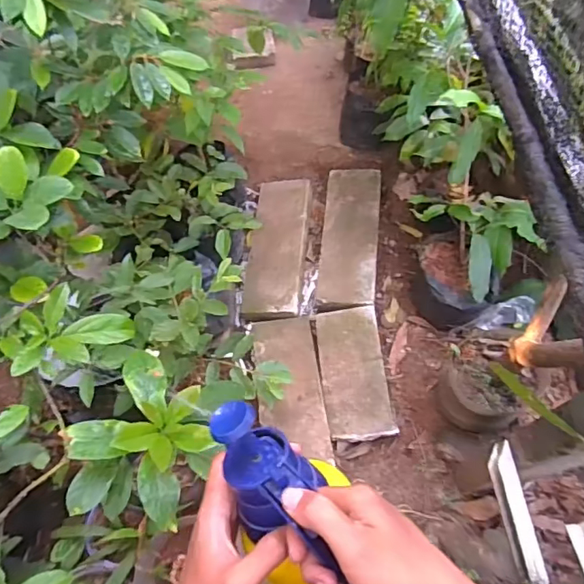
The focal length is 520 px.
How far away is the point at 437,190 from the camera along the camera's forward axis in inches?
73.43

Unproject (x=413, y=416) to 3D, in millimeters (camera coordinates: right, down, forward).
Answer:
(371, 378, 1565)

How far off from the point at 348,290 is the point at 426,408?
1.535 ft

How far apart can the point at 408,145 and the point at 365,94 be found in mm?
335

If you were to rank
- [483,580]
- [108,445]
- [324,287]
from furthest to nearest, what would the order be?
[324,287] > [483,580] > [108,445]

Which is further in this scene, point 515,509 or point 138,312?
point 138,312

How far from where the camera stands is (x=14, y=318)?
2.913 feet

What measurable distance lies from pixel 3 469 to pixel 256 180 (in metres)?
1.35

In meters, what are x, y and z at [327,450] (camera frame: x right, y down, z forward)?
(0.102, 0.440, 1.443)

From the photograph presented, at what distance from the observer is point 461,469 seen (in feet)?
4.56

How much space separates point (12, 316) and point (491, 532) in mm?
1202

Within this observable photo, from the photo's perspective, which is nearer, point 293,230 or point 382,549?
point 382,549

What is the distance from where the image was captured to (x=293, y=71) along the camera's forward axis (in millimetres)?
2125

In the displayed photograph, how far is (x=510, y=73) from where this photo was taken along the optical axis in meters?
0.72

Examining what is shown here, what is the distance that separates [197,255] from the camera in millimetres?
1619

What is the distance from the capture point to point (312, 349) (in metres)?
1.66

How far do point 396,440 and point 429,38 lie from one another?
130.4cm

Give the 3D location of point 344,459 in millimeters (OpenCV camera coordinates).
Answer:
(154, 488, 1514)

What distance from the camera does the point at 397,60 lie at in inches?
70.00

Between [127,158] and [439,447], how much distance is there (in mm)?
1094

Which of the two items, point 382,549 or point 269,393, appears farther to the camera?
point 269,393

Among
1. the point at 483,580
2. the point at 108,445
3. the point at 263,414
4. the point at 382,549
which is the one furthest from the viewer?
the point at 263,414

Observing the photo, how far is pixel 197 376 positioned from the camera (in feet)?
4.45
